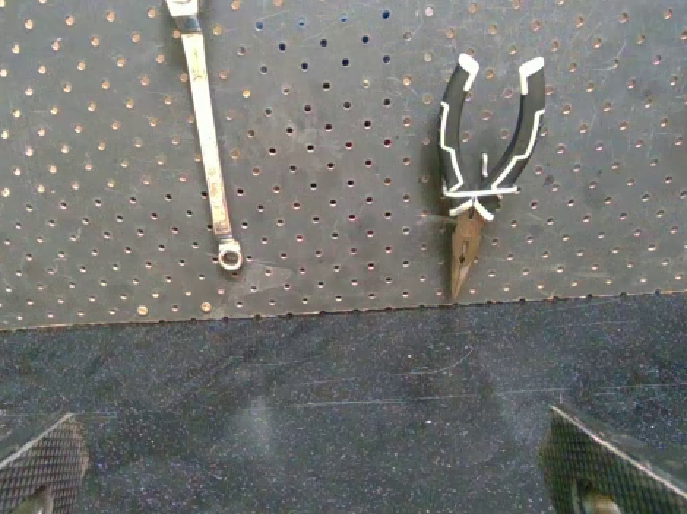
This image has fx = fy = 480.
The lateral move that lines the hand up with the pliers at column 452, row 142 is 7.9 centimeters right.
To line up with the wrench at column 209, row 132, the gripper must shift left.
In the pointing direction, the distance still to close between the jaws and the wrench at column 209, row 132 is 24.7 centimeters.
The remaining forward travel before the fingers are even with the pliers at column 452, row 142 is 22.7 centimeters.
